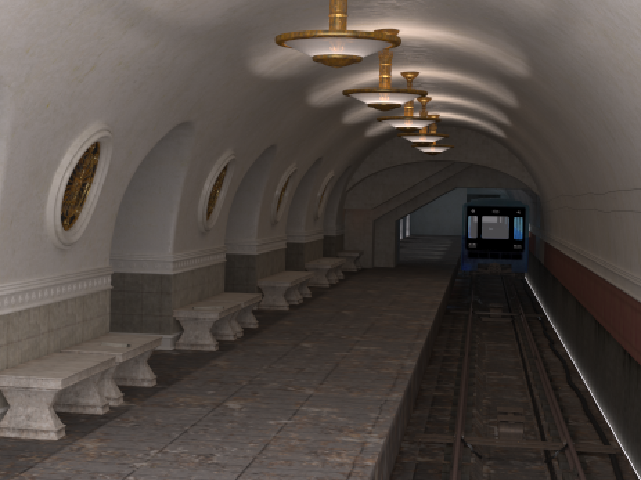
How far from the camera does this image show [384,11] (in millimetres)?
13164

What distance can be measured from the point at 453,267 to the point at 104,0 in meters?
28.8

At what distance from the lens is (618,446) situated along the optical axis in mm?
15728

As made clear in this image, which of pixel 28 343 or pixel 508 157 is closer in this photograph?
pixel 28 343

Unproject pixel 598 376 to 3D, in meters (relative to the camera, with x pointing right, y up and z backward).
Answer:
(4.21, -2.08, -19.13)

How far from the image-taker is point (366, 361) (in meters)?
15.2

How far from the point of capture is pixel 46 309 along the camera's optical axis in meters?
11.1

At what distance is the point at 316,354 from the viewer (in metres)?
15.7

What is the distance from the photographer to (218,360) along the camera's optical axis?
14.9 m

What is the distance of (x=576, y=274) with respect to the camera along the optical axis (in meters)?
22.7

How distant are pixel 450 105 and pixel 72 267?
15223 millimetres

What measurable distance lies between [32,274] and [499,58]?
6707 millimetres

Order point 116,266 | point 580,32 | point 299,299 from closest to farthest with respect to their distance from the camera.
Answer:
point 580,32
point 116,266
point 299,299

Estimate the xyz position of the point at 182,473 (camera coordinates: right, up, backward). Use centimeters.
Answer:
(-100, -168, -882)

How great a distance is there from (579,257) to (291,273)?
5.56 m

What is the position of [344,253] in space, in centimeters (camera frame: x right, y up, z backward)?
(63, -38, -3390)

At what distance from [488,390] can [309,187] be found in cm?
810

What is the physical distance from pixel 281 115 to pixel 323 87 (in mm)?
760

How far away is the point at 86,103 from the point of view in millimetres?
10544

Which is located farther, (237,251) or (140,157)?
(237,251)

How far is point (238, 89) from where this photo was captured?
14.9 meters

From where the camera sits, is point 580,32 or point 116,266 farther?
point 116,266

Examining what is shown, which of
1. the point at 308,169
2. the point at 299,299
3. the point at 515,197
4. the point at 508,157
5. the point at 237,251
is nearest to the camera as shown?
the point at 237,251
